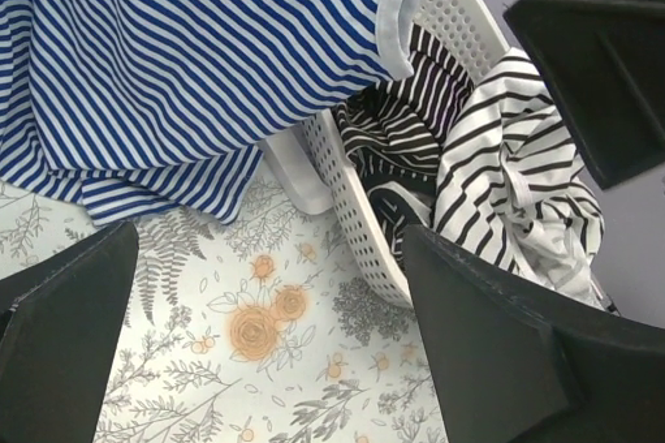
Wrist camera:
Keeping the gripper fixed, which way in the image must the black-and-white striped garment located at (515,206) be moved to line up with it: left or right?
left
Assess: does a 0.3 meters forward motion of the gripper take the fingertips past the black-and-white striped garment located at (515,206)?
yes
